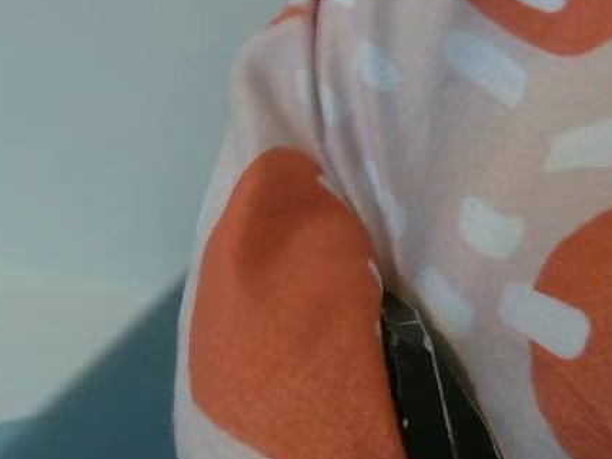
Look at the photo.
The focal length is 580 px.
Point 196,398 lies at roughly 76 millimeters from the camera.
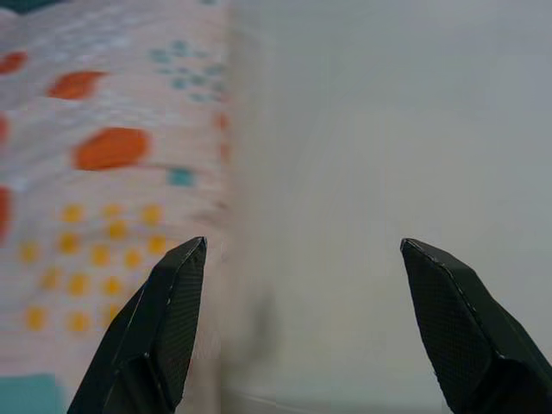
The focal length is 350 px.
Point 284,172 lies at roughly 386 millimeters from the camera.
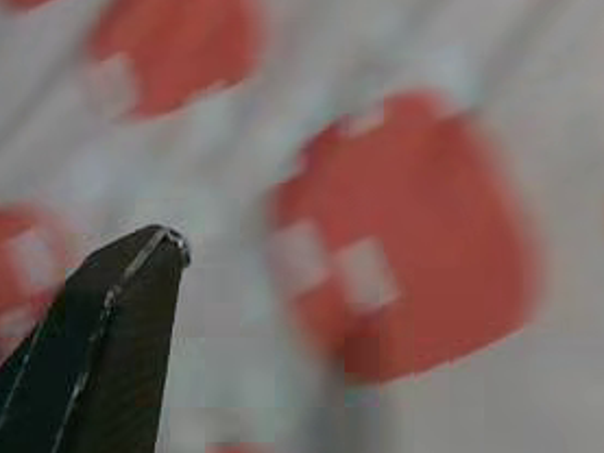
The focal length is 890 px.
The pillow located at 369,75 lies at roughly 230 millimeters from the camera.
